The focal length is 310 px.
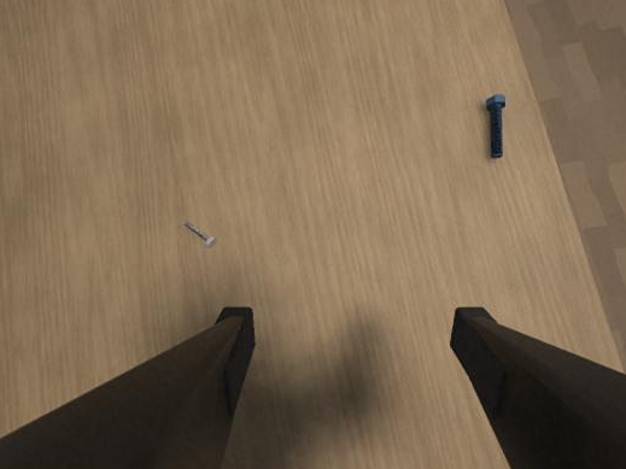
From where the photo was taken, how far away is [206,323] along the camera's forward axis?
18.2cm

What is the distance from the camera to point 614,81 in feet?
2.624

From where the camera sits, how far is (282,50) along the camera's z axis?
7.90 inches

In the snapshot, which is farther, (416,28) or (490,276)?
(416,28)

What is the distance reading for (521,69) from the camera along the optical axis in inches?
7.19

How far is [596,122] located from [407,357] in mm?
999

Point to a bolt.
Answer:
[202,235]

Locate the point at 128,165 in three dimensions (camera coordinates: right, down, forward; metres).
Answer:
(-0.117, -0.044, 0.201)

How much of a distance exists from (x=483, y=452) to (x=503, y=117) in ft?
0.609

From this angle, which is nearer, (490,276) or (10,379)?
(490,276)

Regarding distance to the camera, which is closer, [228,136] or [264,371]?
[264,371]

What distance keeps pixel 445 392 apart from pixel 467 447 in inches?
1.13

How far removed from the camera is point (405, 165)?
7.18 inches

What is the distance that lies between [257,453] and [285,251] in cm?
11.2

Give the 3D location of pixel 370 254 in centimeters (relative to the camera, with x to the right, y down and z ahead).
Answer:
(3.4, 1.2, 17.8)

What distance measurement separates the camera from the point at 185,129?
0.200 meters

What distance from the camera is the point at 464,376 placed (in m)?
0.164

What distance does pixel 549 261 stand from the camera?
0.167 meters
